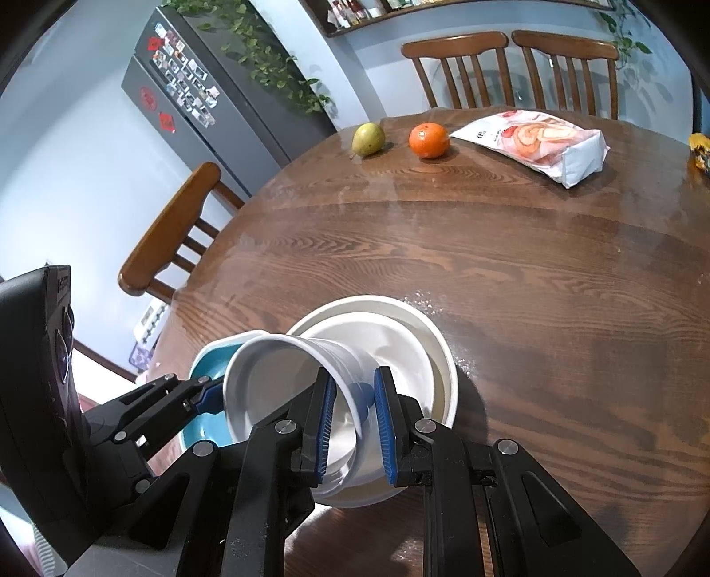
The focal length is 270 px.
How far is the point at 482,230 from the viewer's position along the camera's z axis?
0.253 m

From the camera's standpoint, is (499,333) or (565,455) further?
(499,333)

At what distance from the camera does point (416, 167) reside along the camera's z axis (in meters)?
0.367

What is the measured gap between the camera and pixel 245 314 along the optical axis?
347 millimetres

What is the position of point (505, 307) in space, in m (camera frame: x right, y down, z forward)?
(0.127, 0.003, 0.201)

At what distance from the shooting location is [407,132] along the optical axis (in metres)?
0.453

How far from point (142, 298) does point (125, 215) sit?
1.869 feet

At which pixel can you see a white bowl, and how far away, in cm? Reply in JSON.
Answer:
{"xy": [275, 386], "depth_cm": 15.1}

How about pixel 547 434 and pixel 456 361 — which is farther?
pixel 456 361

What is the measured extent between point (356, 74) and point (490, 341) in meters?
1.456

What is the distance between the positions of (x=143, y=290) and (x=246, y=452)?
22.85 inches

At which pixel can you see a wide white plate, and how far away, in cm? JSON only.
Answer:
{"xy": [439, 346], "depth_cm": 15.0}

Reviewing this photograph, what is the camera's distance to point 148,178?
50.93 inches

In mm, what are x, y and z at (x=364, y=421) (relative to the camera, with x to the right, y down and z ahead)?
(4, 46, 99)

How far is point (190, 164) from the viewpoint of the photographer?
141.5cm

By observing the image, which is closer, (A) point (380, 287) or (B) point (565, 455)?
(B) point (565, 455)

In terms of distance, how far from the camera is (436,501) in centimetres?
5.1

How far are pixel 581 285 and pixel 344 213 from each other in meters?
0.309

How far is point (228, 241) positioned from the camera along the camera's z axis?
20.15 inches
